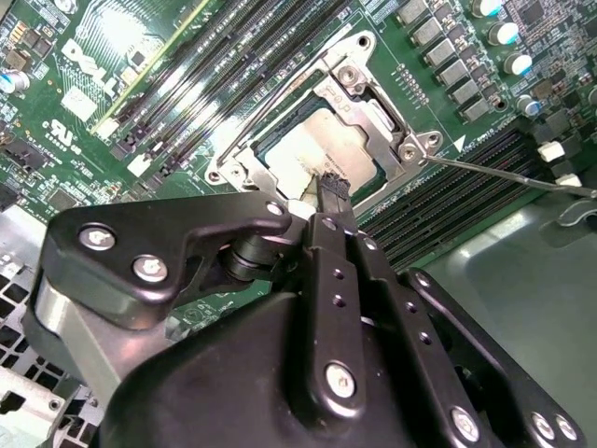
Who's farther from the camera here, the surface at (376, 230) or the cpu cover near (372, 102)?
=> The surface at (376, 230)
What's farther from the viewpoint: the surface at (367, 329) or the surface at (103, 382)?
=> The surface at (367, 329)
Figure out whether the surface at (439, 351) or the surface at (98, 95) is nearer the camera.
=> The surface at (439, 351)
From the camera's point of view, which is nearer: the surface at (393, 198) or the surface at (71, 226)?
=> The surface at (71, 226)
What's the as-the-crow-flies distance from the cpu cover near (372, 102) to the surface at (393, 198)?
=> 53 mm
